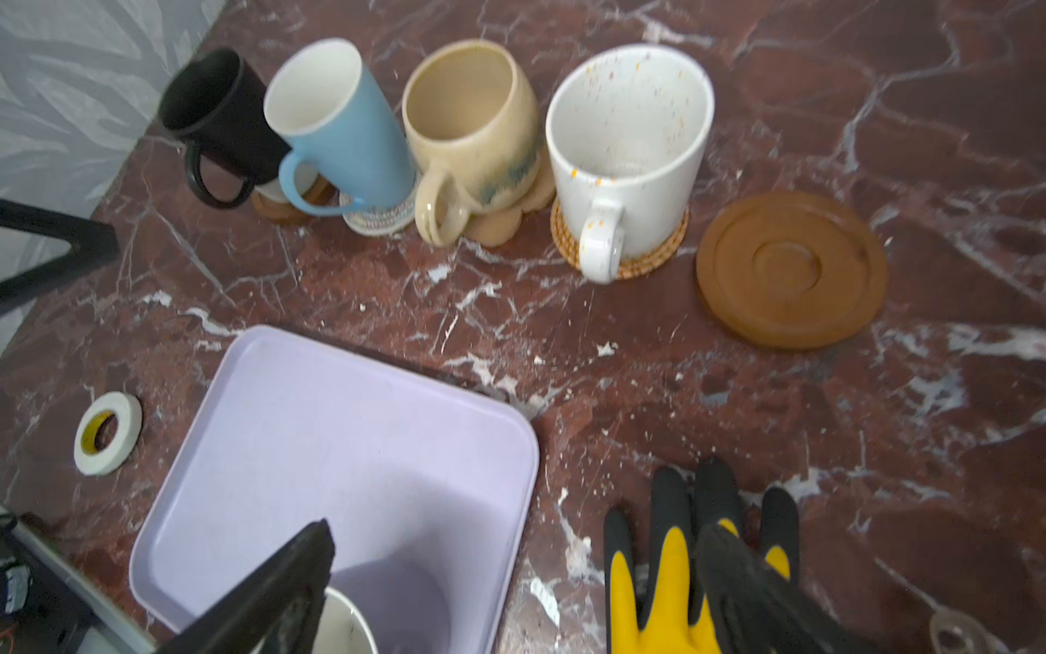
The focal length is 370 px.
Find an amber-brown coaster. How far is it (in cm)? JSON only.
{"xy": [793, 266], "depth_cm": 24.9}
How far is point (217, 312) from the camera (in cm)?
38.6
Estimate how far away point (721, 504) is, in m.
0.204
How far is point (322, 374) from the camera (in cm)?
32.5
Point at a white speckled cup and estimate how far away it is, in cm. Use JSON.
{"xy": [628, 153], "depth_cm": 28.2}
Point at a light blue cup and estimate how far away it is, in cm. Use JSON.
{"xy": [339, 125], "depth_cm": 26.6}
